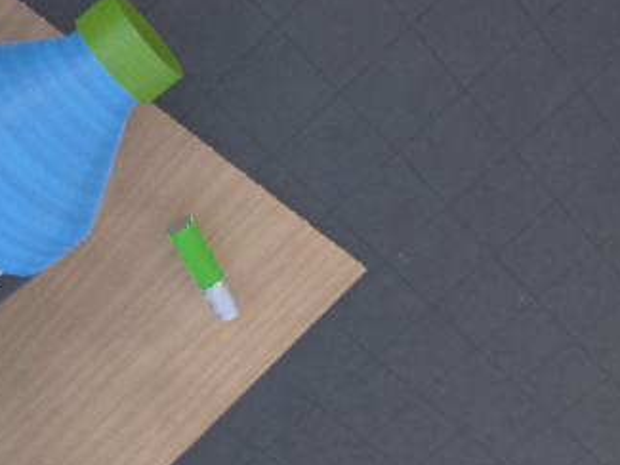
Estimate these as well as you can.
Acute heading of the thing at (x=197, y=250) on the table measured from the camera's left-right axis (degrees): 68
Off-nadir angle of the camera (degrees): 31
